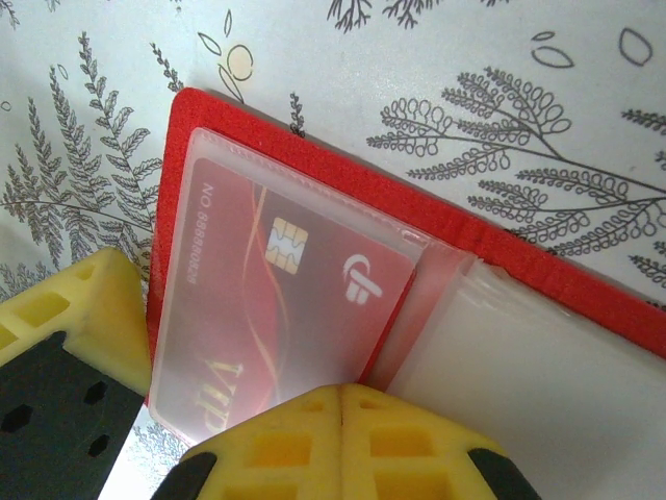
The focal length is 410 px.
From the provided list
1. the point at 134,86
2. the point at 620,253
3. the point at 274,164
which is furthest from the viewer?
the point at 134,86

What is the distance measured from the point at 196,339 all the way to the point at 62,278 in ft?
0.125

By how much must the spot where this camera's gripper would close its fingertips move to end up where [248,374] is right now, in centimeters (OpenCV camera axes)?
(-2.4, -0.3, 1.3)

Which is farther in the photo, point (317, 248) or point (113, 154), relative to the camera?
point (113, 154)

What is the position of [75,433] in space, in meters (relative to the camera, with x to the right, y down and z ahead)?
(-0.064, 0.045, 0.098)

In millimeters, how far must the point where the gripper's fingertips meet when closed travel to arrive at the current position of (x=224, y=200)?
54

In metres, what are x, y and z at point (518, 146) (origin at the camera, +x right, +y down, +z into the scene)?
(0.030, -0.017, 0.067)

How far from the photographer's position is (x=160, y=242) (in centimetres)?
11.1

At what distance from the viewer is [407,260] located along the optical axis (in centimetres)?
7.7

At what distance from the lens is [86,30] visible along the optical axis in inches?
4.32

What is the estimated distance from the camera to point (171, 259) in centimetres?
11.0

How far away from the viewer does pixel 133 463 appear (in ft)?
0.543

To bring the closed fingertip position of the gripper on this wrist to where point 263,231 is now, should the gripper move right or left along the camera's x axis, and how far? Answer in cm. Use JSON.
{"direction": "left", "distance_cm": 1.7}

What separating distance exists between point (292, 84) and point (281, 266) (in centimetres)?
3.9

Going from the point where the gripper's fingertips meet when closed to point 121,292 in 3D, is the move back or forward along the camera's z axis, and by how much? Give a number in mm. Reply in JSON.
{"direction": "forward", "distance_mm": 20}

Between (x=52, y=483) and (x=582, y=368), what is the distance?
0.119 metres

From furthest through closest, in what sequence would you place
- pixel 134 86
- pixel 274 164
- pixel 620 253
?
1. pixel 134 86
2. pixel 274 164
3. pixel 620 253

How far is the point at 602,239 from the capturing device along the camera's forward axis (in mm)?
65

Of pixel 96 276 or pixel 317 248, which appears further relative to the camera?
pixel 96 276

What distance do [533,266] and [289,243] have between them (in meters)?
0.048

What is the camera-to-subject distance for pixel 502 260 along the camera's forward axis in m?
0.072

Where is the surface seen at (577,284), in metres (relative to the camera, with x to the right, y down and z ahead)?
(0.040, 0.006, 0.067)

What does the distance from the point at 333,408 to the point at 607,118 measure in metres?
0.067

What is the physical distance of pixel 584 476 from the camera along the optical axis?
0.240 feet

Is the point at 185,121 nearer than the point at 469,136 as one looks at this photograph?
No

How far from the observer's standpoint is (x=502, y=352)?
73 millimetres
